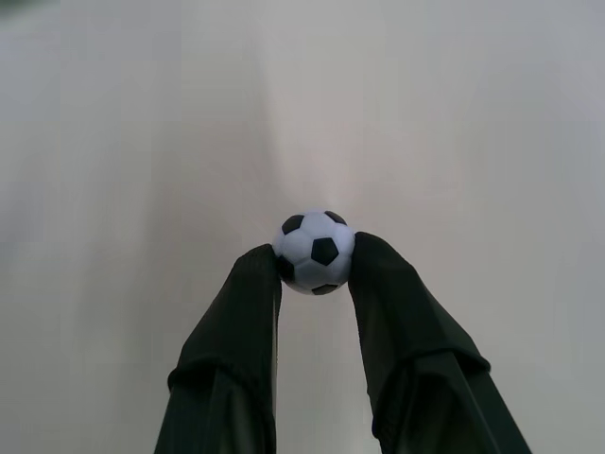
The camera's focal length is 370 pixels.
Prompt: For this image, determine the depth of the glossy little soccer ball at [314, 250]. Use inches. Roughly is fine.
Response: Depth: 3in.

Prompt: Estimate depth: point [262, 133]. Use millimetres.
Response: I'd say 174mm.

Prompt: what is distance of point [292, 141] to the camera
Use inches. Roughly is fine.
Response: 7in.

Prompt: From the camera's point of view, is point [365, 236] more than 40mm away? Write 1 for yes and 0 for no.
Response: 1

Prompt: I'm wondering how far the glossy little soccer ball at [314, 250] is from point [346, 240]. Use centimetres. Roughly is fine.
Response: Around 1cm, point to point.

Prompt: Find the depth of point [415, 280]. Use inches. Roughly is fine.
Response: 3in.

